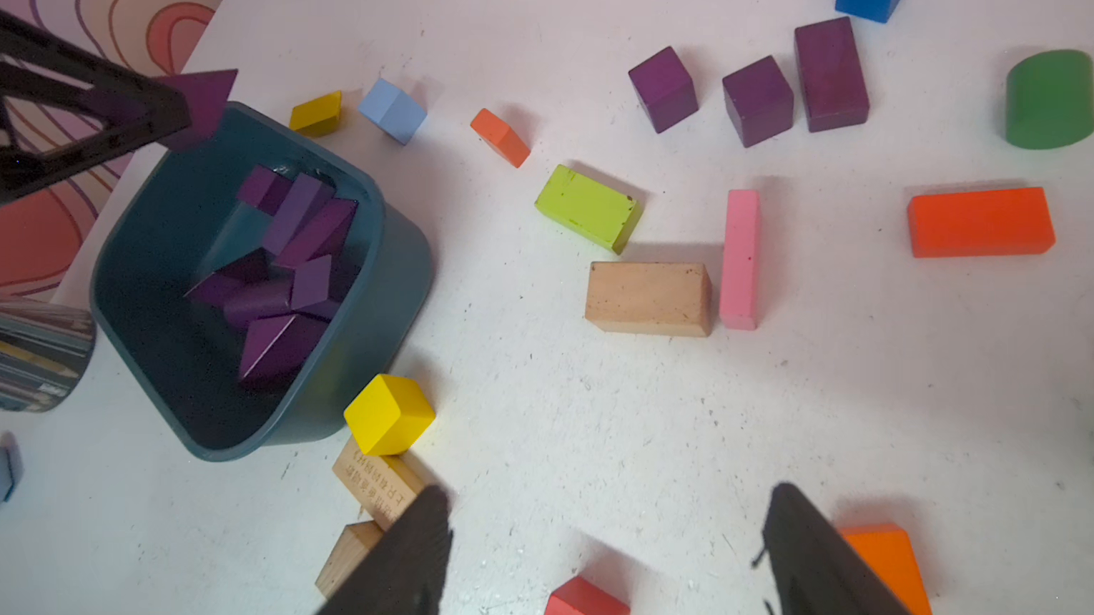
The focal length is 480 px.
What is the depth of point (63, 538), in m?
0.359
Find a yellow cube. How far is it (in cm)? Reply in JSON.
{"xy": [387, 413], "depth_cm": 26.7}
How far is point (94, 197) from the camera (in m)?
0.537
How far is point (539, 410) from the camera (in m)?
0.271
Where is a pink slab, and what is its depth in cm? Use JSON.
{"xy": [740, 256], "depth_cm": 23.6}
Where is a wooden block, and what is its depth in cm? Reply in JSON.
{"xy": [648, 296], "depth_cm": 24.2}
